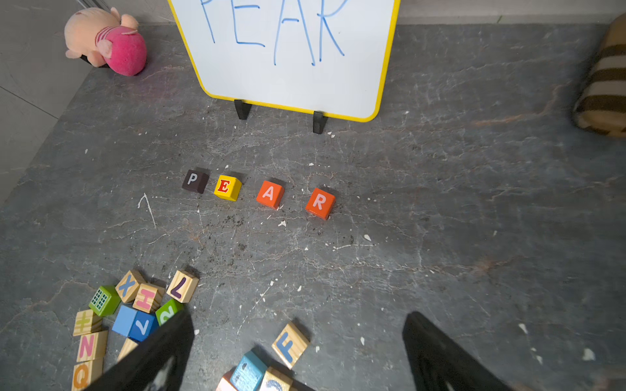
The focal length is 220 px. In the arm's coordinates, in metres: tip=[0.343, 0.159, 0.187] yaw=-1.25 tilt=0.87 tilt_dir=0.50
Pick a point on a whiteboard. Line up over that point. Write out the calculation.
Whiteboard: at (292, 54)
Going straight down, the gripper lands at: (335, 301)
Error right in the image ≈ -0.033 m
Error up in the image ≈ 0.271 m
Image right, in the arm's axes = (cos(yaw), sin(yaw)) = (cos(-1.25), sin(-1.25)) = (0.315, -0.949)
Image up, in the arm's axes = (-sin(yaw), cos(yaw)) = (0.949, 0.315)
Move = error right · image right + error up · image up = -0.033 · (0.315, -0.949) + 0.271 · (0.949, 0.315) = (0.247, 0.117) m
New position = tip + move = (0.343, 0.159) + (0.247, 0.117) = (0.590, 0.276) m
Length of the move = √(0.247² + 0.117²) = 0.273 m
Lined up before the move (within 0.02 m)? 0.273 ≥ 0.02, so no
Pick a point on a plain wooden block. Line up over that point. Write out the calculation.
Plain wooden block: at (183, 284)
Going straight down, the gripper lands at: (335, 301)
Error right in the image ≈ -0.197 m
Error up in the image ≈ 0.018 m
Image right, in the arm's axes = (cos(yaw), sin(yaw)) = (cos(-1.25), sin(-1.25)) = (0.315, -0.949)
Image up, in the arm's axes = (-sin(yaw), cos(yaw)) = (0.949, 0.315)
Move = error right · image right + error up · image up = -0.197 · (0.315, -0.949) + 0.018 · (0.949, 0.315) = (-0.045, 0.193) m
New position = tip + move = (0.343, 0.159) + (-0.045, 0.193) = (0.298, 0.352) m
Length of the move = √((-0.045)² + 0.193²) = 0.198 m
Lined up before the move (within 0.02 m)? 0.198 ≥ 0.02, so no
